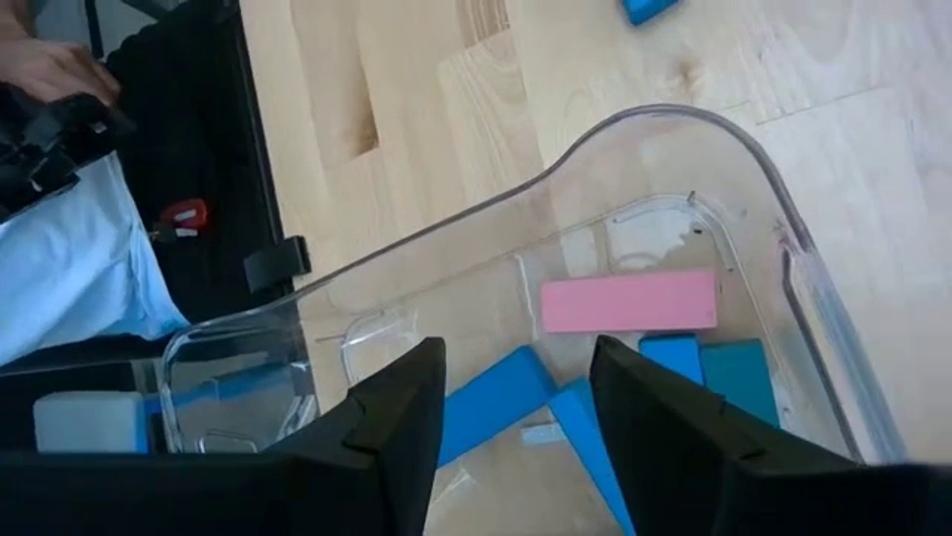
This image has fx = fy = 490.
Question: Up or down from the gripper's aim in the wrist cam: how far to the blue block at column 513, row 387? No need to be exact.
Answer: Down: 8 cm.

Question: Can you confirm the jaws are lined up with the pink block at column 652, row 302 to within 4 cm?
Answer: No.

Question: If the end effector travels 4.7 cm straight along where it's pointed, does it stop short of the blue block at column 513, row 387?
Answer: Yes.

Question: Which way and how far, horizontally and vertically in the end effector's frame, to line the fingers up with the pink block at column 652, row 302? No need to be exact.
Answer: Right: 6 cm and down: 3 cm.

